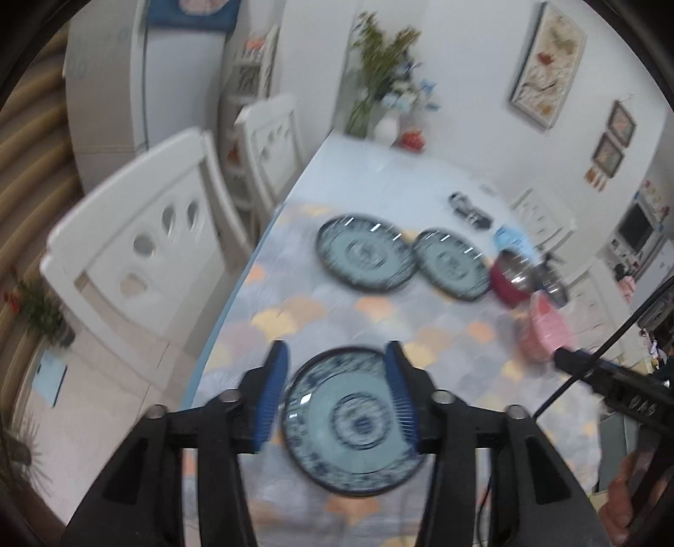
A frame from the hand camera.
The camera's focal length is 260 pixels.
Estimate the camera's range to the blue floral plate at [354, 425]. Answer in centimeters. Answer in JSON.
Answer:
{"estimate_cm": 25.4}
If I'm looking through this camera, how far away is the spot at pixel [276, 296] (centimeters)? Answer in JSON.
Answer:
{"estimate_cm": 34.4}
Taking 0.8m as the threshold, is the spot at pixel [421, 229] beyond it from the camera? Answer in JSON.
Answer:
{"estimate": false}
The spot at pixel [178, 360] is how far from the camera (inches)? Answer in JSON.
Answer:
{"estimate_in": 14.4}
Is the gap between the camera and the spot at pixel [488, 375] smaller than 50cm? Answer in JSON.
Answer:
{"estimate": true}
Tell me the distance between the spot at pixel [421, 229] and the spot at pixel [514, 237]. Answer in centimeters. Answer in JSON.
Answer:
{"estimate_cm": 28.0}
